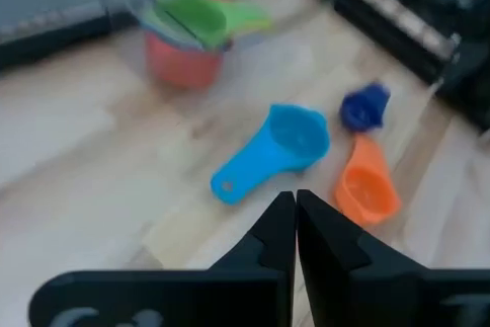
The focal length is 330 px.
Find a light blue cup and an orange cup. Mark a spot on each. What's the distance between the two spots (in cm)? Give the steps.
Light blue cup: pixel (287, 146), depth ≈ 31.6 cm
Orange cup: pixel (368, 200), depth ≈ 32.9 cm
Gap across the image ≈ 9.9 cm
Depth gap = 32.9 − 31.6 = 1.3 cm
Distance = √(gap across the image² + depth gap²) = √(9.9² + 1.3²) = 10.0 cm
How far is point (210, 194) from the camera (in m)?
0.289
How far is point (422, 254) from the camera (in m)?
0.333
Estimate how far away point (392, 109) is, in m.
0.453
